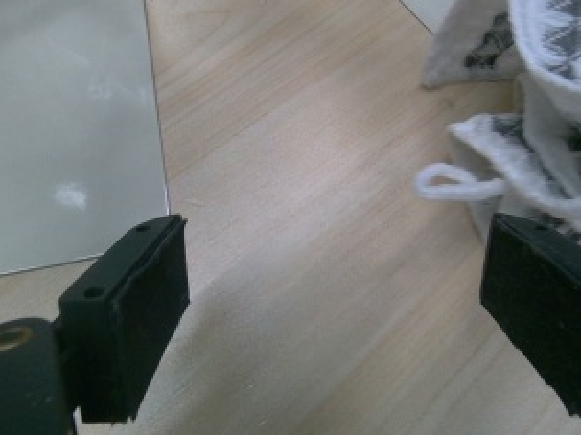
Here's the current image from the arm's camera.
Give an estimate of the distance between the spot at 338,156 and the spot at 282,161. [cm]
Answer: 2.0 cm
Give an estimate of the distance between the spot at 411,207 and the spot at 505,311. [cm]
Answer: 6.2 cm
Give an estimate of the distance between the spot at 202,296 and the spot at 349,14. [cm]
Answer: 12.8 cm
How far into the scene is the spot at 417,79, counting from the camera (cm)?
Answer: 16.2 cm
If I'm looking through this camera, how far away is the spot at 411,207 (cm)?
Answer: 14.2 cm
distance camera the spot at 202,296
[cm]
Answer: 12.7 cm
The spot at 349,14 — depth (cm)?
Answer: 17.2 cm
